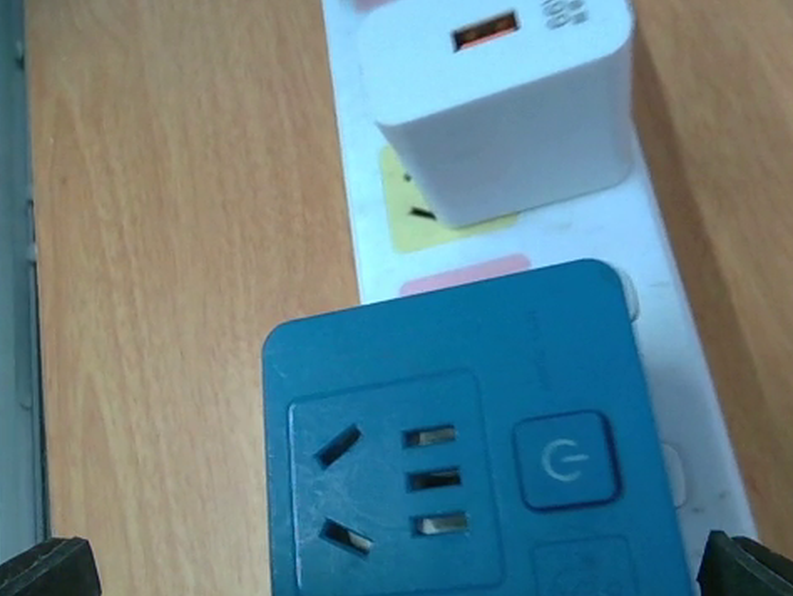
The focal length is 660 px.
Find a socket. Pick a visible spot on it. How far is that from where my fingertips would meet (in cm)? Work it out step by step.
Where the fingertips would meet: pixel (396, 573), depth ≈ 9.5 cm
Socket: pixel (475, 544), depth ≈ 9.1 cm
Forward = object depth - fingertip depth = 9.1 - 9.5 = -0.4 cm
Right of the fingertips ≈ 1.1 cm
Down from the fingertips ≈ -0.5 cm
Straight-line distance = sqrt(forward^2 + right^2 + down^2) = sqrt((-0.4)^2 + 1.1^2 + (-0.5)^2) = 1.3 cm
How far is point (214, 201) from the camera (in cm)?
23.7
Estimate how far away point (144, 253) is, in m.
0.241
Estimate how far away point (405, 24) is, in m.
0.129
